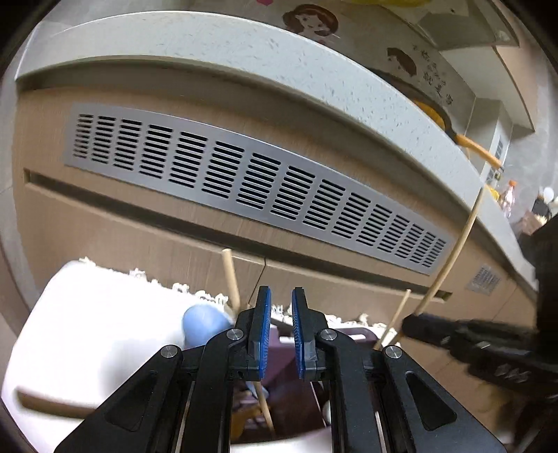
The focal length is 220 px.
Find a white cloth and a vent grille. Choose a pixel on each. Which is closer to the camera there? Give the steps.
White cloth: pixel (105, 314), depth: about 18.1 cm
Vent grille: pixel (244, 181), depth: about 20.5 cm
Depths: 18.1 < 20.5
Closer to the camera: white cloth
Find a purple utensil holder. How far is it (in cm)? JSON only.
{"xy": [279, 394], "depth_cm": 17.0}
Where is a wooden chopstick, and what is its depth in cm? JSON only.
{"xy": [232, 279], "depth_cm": 13.0}
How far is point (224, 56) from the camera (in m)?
0.124
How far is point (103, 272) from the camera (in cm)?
22.5
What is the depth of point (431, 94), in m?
0.619
